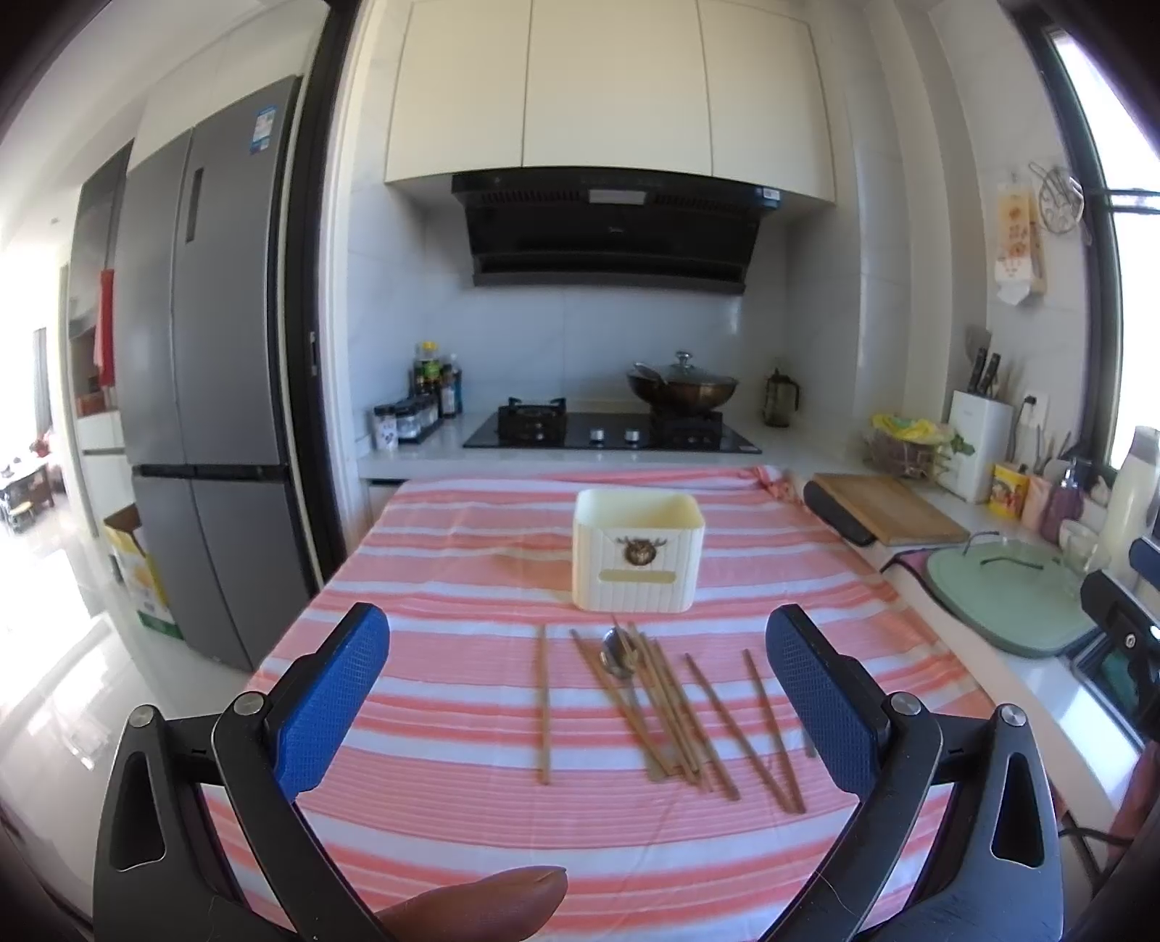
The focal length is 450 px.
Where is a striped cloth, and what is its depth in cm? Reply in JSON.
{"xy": [433, 793], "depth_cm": 29.2}
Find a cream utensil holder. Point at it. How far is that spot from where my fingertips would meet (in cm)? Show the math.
Where the fingertips would meet: at (575, 596), depth ~ 13.1 cm
Cream utensil holder: at (638, 541), depth ~ 51.6 cm
Forward = object depth - fingertip depth = 51.6 - 13.1 = 38.5 cm
Right of the fingertips ~ 7.3 cm
Down from the fingertips ~ 3.7 cm
Distance = sqrt(forward**2 + right**2 + down**2) = sqrt(38.5**2 + 7.3**2 + 3.7**2) = 39.4 cm
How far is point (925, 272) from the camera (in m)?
0.812
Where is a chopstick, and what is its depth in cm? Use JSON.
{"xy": [589, 659], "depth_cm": 47.1}
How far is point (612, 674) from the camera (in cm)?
44.8
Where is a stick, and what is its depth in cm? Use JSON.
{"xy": [767, 708], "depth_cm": 38.6}
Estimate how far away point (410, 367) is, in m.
1.304
